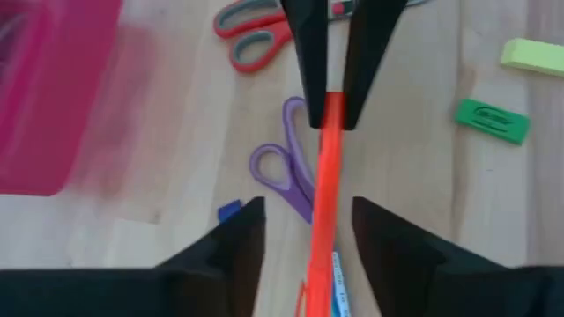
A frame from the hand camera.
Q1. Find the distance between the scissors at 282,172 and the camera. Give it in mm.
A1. 238 mm

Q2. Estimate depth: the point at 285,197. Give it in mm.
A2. 224 mm

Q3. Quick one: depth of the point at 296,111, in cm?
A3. 24.7 cm

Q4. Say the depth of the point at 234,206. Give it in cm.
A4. 23.7 cm

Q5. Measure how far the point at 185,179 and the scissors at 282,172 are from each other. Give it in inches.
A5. 3.5 in

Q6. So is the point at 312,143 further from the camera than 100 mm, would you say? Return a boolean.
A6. True

